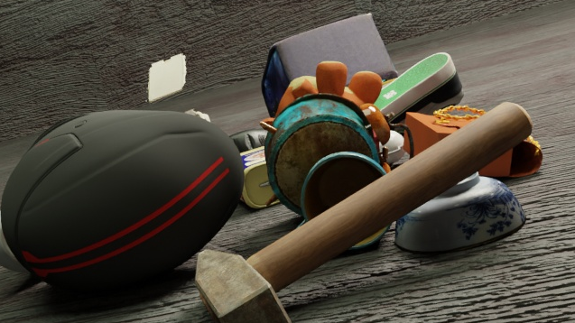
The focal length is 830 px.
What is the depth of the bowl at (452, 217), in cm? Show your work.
Endpoints: (403, 250), (507, 187)
Physical size: about 10.4 cm
Size in the image = sqrt((507 - 403)^2 + (250 - 187)^2) = 122 px
Depth = focal length * physical size / size in the image = 830 * 10.4 / 122 = 70.8 cm
